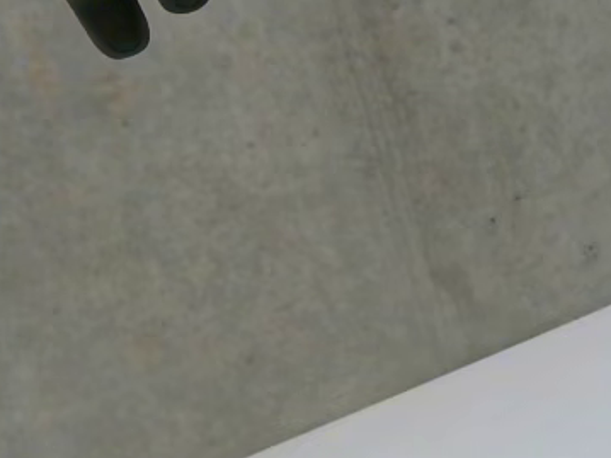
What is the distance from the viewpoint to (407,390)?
0.76 m

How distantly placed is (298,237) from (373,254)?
85mm

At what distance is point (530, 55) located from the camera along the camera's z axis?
0.73m

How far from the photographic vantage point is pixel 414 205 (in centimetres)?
73.0

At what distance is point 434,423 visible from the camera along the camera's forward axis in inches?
26.83

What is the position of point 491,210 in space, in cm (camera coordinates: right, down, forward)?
(21.2, -2.1, 74.6)

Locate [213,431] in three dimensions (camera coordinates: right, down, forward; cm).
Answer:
(-9.6, 21.5, 73.1)

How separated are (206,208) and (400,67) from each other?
0.829ft

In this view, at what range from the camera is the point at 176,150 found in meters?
0.68

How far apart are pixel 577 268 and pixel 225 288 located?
414 mm

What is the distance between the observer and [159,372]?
0.71 metres

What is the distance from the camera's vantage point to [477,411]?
67.7 centimetres

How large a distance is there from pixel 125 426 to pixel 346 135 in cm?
37.8

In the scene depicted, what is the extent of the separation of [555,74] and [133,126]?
0.46 m

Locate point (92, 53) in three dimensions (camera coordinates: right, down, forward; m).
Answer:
(-0.202, -0.168, 0.658)

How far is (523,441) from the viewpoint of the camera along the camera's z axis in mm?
610

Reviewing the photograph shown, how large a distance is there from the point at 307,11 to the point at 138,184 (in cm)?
24.4

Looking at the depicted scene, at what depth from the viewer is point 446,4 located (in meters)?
0.70
